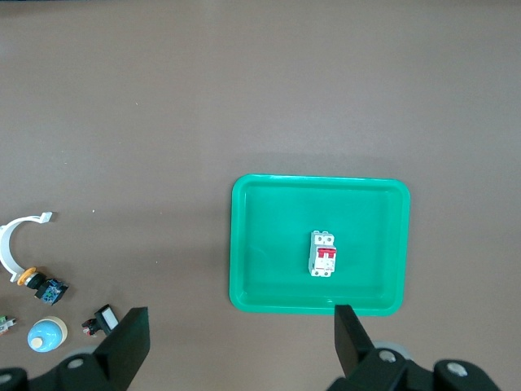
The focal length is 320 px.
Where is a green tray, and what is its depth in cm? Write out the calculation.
Location: (278, 209)
Endpoints: (231, 242), (405, 248)
Apparent size = √((405 - 231)² + (248 - 242)²) = 174 px
Physical size ≈ 33.1 cm
Depth = focal length · physical size / apparent size = 320 · 33.1 / 174 = 60.9 cm
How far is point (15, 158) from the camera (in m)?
0.605
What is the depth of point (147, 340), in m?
0.147
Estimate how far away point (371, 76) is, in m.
0.594
